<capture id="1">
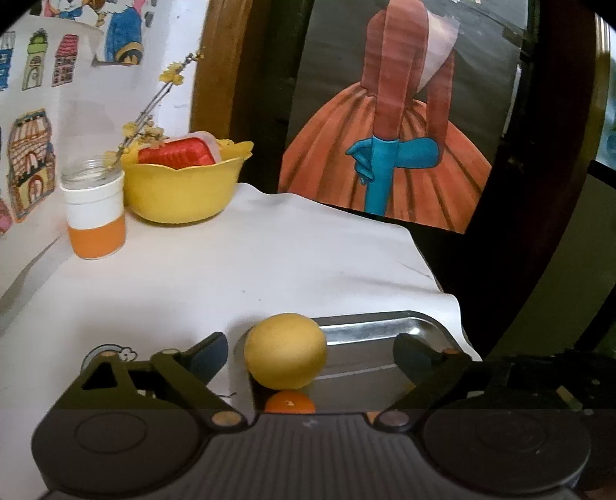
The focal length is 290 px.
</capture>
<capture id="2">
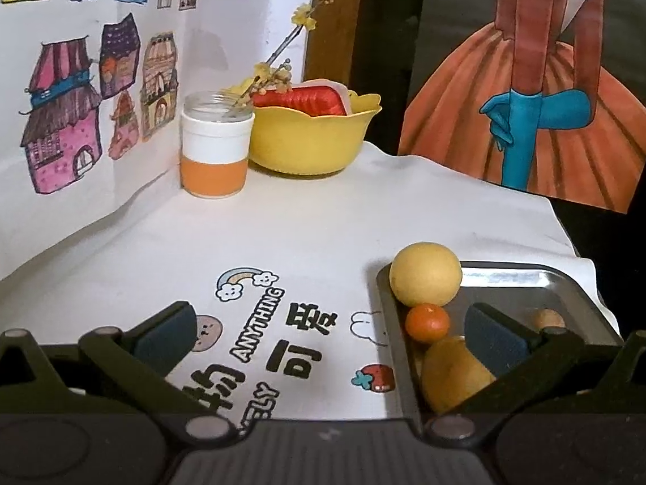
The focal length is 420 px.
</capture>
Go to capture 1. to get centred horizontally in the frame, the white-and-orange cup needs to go right.
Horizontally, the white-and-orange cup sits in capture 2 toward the left.
